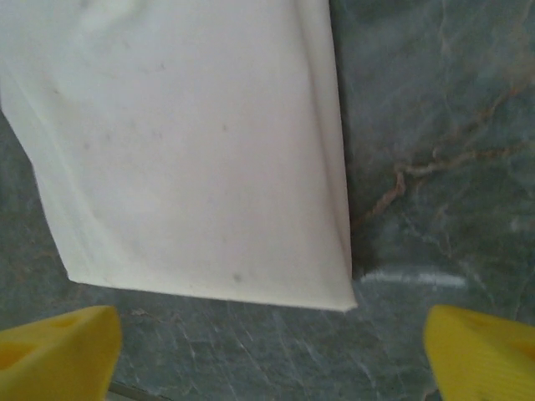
The forward distance from the fingertips along the gripper's pointing direction to the folded white t-shirt at x=192, y=150 is 76mm.
In the wrist camera view, aligning the jaws with the folded white t-shirt at x=192, y=150 takes a move of 36mm to the left and 26mm up.
